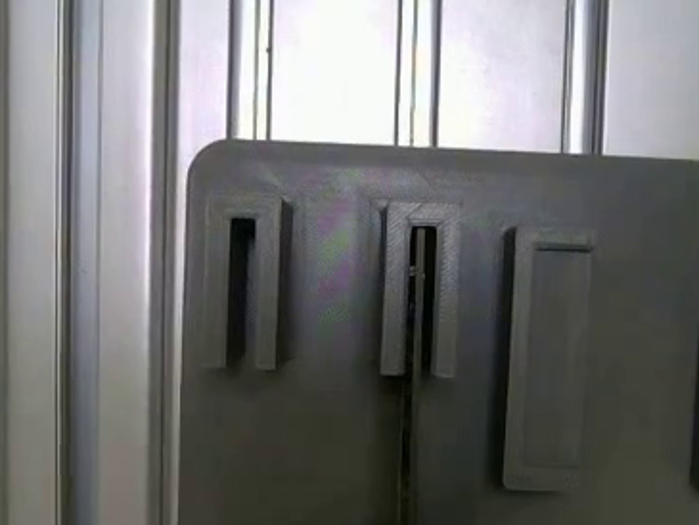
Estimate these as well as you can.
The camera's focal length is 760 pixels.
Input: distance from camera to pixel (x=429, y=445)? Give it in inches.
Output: 6.7 inches
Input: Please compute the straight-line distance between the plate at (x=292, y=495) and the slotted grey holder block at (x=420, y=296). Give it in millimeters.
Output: 57 millimeters
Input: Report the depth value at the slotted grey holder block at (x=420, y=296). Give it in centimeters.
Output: 15.3 centimeters
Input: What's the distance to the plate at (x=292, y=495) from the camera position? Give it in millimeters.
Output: 171 millimeters
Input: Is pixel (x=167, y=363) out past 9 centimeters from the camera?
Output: Yes
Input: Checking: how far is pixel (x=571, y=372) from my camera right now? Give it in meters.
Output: 0.165 meters
